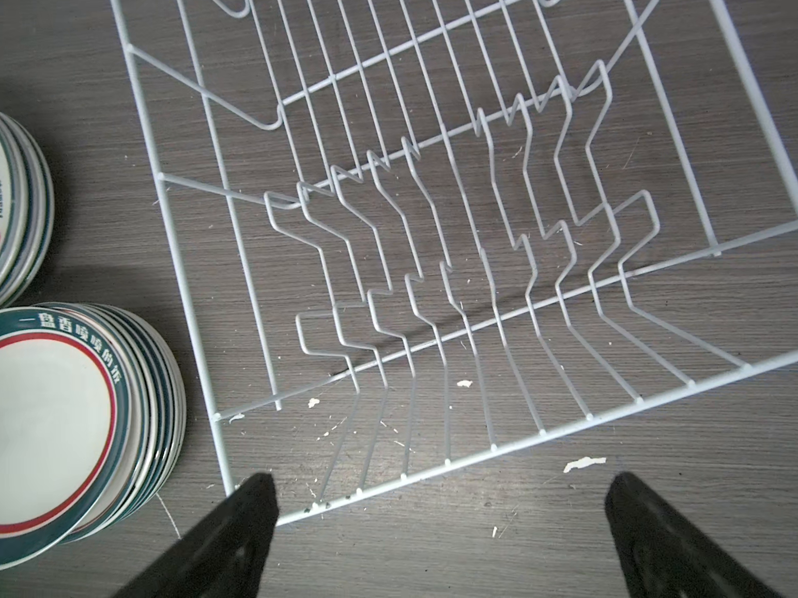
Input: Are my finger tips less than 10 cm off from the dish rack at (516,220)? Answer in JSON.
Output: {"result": false}
